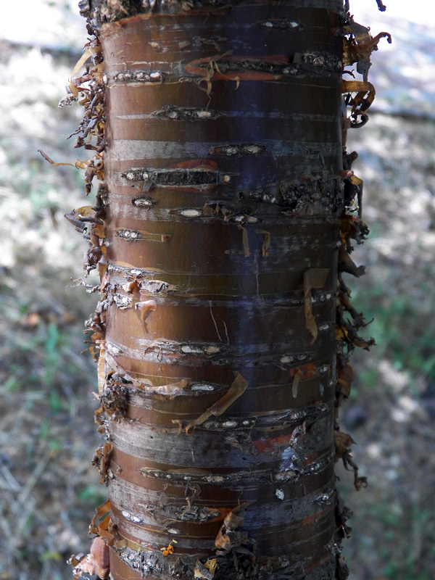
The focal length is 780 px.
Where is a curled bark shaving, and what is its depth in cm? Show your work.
Pixel: (220, 403)
Opposite edges: (185, 432), (246, 380)
Span in the image = √((246 − 185)² + (432 − 380)²) = 80 px
Actual span ≈ 3.8 cm
Distance from the camera = focal length × actual span / span in the image = 780 × 3.8 / 80 = 37.0 cm
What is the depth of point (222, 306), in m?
0.369
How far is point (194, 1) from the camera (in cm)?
34.7
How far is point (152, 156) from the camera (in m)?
0.370
